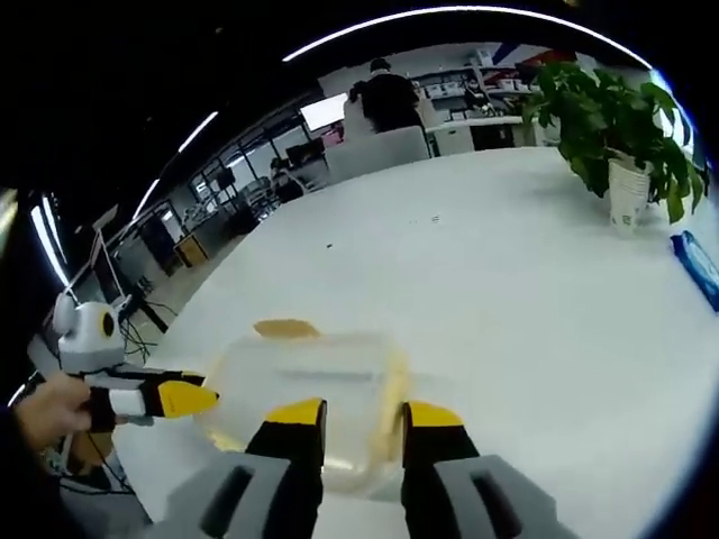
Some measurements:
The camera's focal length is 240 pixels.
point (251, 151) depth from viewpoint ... 3.82 m.
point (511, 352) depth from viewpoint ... 0.18 m.
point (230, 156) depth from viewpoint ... 3.88 m.
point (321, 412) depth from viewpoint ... 0.09 m.
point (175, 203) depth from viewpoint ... 4.12 m.
